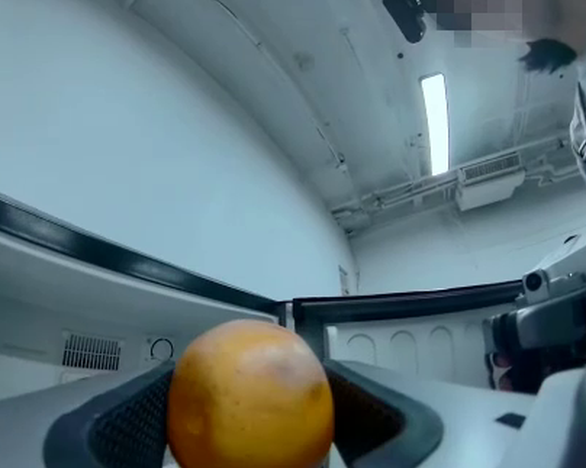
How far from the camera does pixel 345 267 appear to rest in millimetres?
3051

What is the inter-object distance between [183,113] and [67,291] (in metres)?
1.372

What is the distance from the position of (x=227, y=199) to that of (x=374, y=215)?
2.745 m

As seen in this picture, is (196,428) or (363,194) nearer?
(196,428)

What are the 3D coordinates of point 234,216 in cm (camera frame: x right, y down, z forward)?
(-34.9, -10.9, 128.6)

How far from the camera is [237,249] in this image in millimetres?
1220

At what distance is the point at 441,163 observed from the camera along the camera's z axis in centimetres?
212.7

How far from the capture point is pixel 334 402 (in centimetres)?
7.3

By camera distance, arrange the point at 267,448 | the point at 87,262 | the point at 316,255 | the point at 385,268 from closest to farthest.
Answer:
the point at 267,448 → the point at 87,262 → the point at 316,255 → the point at 385,268

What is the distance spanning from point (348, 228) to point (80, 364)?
11.694ft

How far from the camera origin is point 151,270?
0.158 meters

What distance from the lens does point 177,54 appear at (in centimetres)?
127.1

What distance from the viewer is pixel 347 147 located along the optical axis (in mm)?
2532

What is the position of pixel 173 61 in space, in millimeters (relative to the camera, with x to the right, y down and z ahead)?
(-776, -1260, 1204)

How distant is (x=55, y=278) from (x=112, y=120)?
1.041 meters

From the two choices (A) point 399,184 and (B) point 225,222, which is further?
(A) point 399,184

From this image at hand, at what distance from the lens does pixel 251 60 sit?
1521 millimetres

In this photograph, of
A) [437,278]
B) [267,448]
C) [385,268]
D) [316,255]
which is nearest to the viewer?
[267,448]

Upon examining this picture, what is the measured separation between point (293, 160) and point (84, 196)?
2105 millimetres

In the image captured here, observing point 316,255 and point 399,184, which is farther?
point 399,184

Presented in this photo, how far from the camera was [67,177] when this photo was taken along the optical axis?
0.529 m

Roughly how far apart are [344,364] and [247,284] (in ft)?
3.908

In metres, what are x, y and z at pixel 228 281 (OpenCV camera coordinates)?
(-0.334, 0.251, 1.092)
